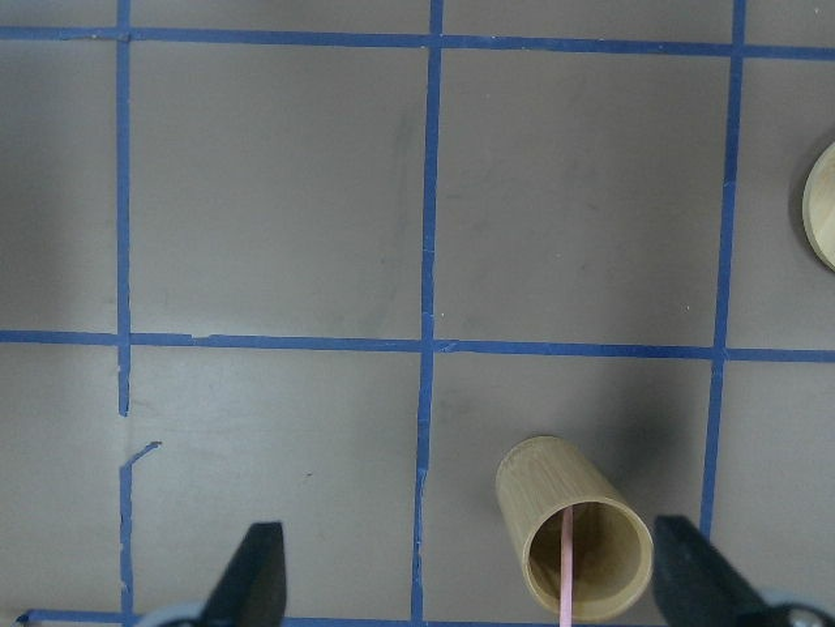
Depth-wise, along the approach, the wooden holder at pixel x=543, y=477 lies in front of the fingers by 25.2 cm.
To line up with the wooden holder at pixel x=543, y=477, the gripper must shift right.
